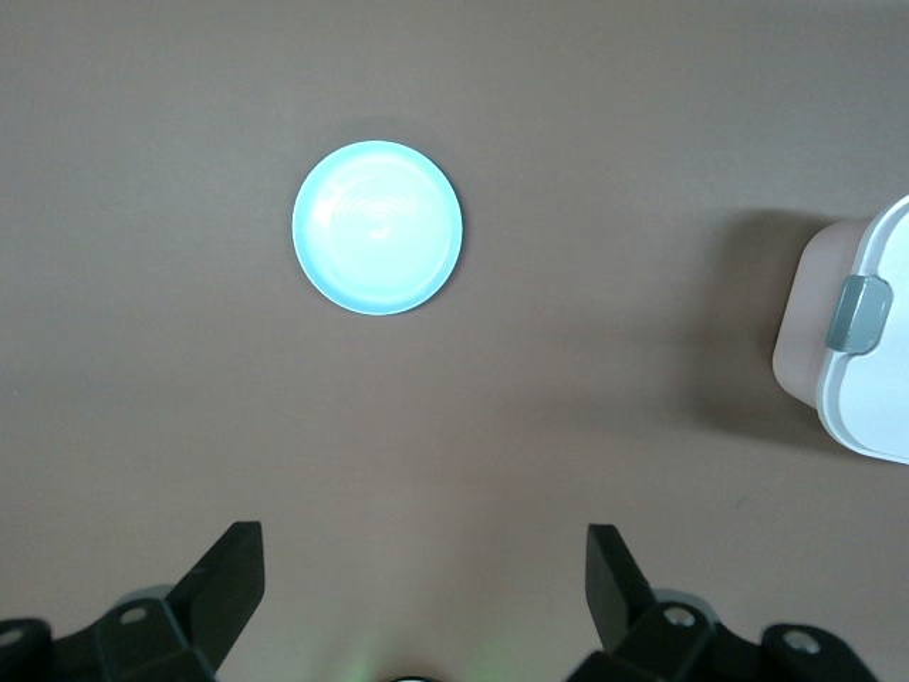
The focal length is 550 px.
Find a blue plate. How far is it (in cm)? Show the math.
Position in the image: (379, 229)
Endpoints: (377, 141), (377, 314)
Size in the image = 314 − 141 = 173 px
Real size ≈ 18.6 cm
Distance = focal length × real size ÷ size in the image = 550 × 18.6 ÷ 173 = 59.1 cm
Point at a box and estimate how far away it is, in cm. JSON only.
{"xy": [859, 343], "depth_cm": 46.3}
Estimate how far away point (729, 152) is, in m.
0.59
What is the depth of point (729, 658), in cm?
10.0
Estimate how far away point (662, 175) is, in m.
0.59
